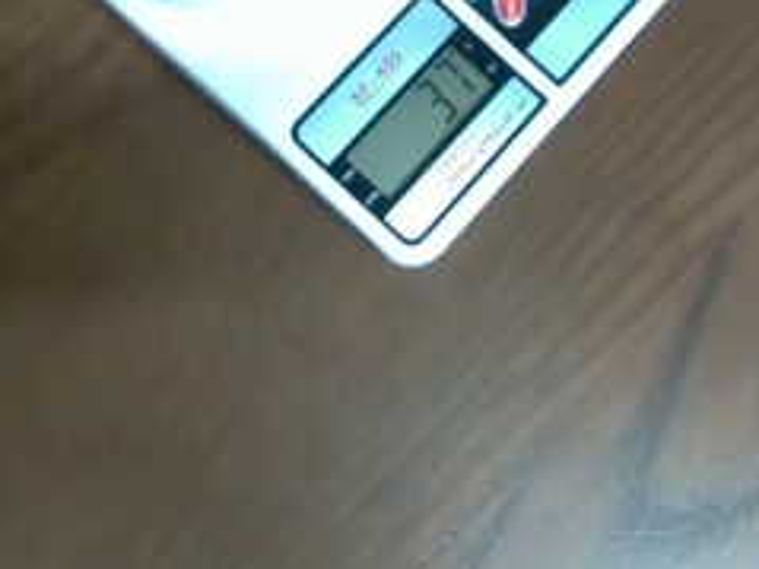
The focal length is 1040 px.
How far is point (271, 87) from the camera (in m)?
0.336
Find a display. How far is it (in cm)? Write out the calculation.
Pixel: (446, 93)
Edge pixels: (366, 178), (472, 65)
Size in pixels = sqrt((472 - 366)**2 + (178 - 65)**2) = 155 px
Physical size ~ 5.2 cm
Depth = focal length * physical size / size in pixels = 1040 * 5.2 / 155 = 34.9 cm
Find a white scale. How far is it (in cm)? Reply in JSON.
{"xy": [398, 27], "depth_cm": 34.1}
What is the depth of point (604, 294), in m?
0.344
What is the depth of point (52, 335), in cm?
34.1
